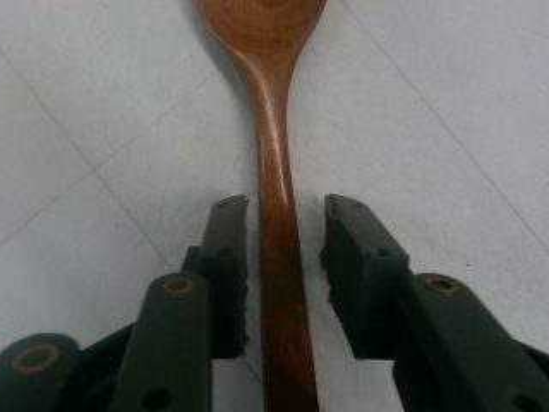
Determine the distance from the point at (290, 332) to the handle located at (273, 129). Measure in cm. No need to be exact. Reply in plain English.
distance from the point at (290, 332) to the handle located at (273, 129) is roughly 5 cm
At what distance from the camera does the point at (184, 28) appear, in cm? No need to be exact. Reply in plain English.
The point at (184, 28) has a depth from the camera of 11 cm.
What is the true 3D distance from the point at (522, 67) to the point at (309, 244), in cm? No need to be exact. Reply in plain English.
The vector from the point at (522, 67) to the point at (309, 244) has a length of 9 cm.
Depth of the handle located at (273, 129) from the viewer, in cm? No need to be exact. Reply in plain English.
The handle located at (273, 129) is at a depth of 9 cm.
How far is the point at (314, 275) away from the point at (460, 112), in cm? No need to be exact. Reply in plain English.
In the real scene, the point at (314, 275) and the point at (460, 112) are separated by 7 cm, point to point.
